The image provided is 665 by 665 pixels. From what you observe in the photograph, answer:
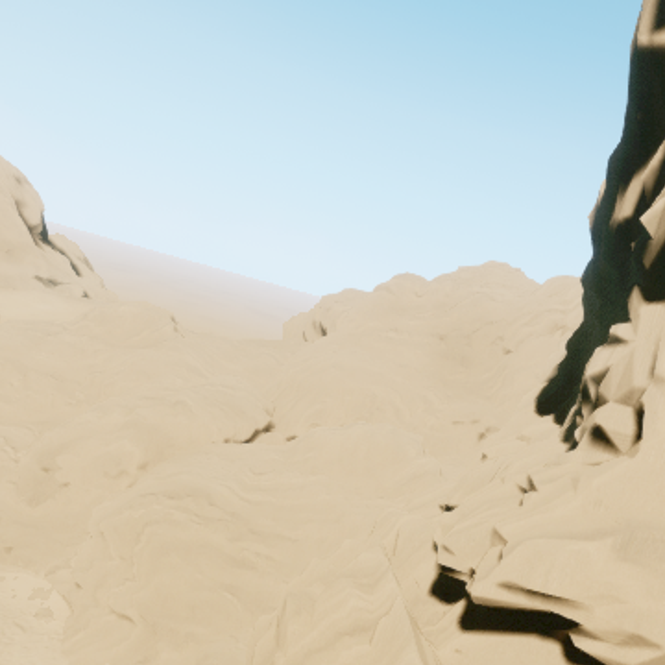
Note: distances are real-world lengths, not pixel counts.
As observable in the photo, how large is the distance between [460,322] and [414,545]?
34865 millimetres

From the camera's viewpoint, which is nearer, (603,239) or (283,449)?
(603,239)

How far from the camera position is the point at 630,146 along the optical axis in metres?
12.0

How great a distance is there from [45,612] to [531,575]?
3427 cm

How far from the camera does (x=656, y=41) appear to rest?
10.6m

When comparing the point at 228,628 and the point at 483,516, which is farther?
the point at 228,628

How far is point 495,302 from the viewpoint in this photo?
4749 centimetres

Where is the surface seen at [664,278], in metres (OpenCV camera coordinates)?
(6.09, -0.98, 10.23)

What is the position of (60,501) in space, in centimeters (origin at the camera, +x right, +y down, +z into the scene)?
(-1739, 1120, 4022)

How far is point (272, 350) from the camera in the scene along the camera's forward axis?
55.5 m

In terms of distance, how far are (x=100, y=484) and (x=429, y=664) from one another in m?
33.1

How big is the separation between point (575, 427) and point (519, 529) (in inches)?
164

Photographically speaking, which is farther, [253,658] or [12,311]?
[12,311]

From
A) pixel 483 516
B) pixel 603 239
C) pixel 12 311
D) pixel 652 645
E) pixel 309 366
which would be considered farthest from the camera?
pixel 12 311

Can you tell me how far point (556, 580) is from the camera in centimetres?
905

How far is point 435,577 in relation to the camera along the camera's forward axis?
1313cm

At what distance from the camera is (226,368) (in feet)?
168

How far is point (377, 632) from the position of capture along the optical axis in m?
11.3

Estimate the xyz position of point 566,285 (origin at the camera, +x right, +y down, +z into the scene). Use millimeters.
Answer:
(19467, -3776, 47165)

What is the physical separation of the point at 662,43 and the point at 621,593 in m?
9.69

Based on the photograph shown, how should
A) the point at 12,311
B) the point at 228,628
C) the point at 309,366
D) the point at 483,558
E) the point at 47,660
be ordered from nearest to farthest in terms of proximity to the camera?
the point at 483,558, the point at 228,628, the point at 47,660, the point at 309,366, the point at 12,311

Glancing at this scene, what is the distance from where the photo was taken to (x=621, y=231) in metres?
12.5

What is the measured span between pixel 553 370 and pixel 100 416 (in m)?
31.4
